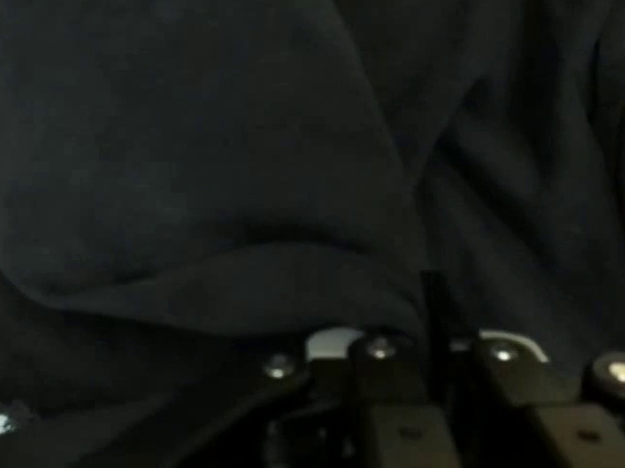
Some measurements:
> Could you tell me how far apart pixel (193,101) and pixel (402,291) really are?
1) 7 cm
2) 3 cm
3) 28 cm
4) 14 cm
1
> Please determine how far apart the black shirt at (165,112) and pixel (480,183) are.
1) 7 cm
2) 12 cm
2
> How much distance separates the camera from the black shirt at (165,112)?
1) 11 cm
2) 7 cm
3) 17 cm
3
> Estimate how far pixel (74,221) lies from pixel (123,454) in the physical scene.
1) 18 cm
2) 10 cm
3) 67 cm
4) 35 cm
2
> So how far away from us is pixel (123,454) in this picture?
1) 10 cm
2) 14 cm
1
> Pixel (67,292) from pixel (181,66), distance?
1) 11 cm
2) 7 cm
2
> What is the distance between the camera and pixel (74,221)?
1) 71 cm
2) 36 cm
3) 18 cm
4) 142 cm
3
